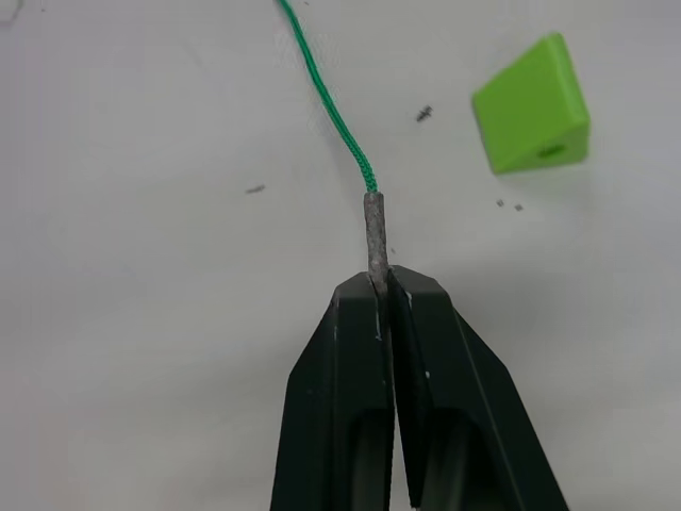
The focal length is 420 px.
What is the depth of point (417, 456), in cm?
6.7
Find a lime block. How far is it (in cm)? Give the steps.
Position in the image: (532, 105)
Edge pixels: (514, 61), (548, 166)
Span in pixels = √((548 - 514)² + (166 - 61)²) = 110 px
True span ≈ 3.5 cm
Distance = focal length × true span / span in pixels = 420 × 3.5 / 110 = 13.4 cm
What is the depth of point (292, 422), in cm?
6.2
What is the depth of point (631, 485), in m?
0.11
